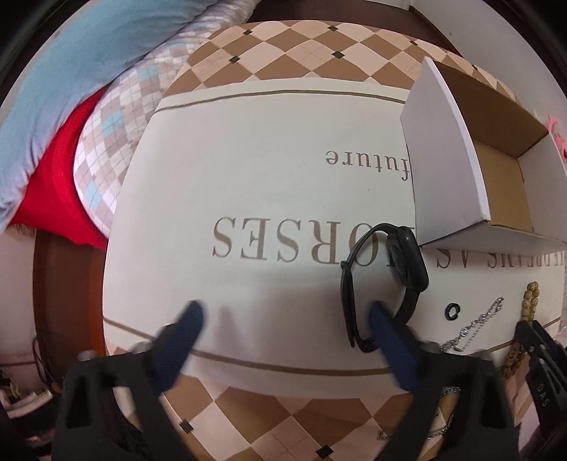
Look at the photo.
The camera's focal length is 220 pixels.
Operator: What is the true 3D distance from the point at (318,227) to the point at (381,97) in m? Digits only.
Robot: 0.143
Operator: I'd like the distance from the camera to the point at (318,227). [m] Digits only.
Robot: 0.142
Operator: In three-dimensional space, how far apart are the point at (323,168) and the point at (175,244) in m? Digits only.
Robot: 0.124
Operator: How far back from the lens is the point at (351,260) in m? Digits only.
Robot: 0.135
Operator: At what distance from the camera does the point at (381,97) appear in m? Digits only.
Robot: 0.156
